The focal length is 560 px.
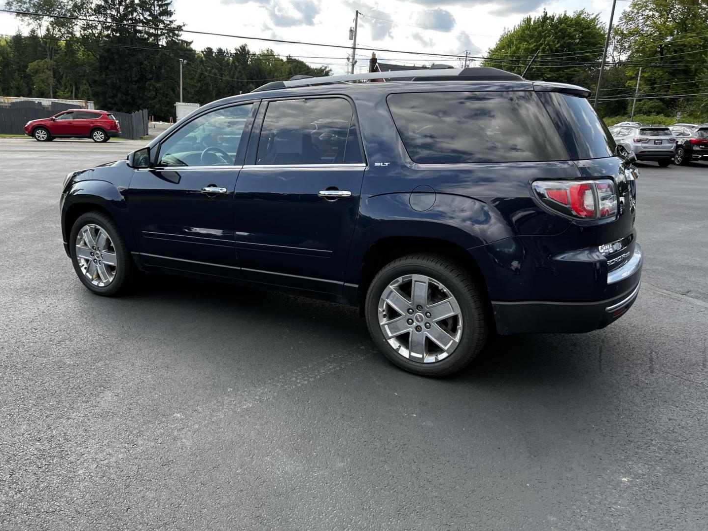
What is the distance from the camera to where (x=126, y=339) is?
4231 mm

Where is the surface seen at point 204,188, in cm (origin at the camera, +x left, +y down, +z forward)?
(117, -61, 441)

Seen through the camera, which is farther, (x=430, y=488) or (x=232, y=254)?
(x=232, y=254)

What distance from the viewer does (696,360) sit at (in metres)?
3.98

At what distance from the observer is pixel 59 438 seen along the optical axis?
2901 millimetres

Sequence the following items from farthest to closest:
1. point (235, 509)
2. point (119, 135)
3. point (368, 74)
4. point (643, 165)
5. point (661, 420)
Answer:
point (119, 135) → point (643, 165) → point (368, 74) → point (661, 420) → point (235, 509)

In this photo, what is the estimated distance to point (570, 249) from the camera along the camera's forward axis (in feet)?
10.4

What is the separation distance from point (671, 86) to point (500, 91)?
7018 centimetres

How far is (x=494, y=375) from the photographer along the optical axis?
3.73 meters

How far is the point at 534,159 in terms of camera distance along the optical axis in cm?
323

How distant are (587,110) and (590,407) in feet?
6.14

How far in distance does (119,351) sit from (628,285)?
344 cm

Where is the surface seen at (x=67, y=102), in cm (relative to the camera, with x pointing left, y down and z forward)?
(2380, -1353, 4653)

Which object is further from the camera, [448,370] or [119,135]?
[119,135]

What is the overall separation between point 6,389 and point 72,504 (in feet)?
4.50

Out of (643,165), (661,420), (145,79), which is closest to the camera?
(661,420)

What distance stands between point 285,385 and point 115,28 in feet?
253

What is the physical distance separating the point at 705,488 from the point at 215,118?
4.05 m

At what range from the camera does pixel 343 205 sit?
3748mm

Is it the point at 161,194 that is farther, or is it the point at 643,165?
the point at 643,165

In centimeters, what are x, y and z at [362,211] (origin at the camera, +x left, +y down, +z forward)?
(-5, -35, 367)

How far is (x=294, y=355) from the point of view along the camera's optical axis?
4020 mm

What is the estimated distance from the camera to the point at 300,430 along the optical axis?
3.03m
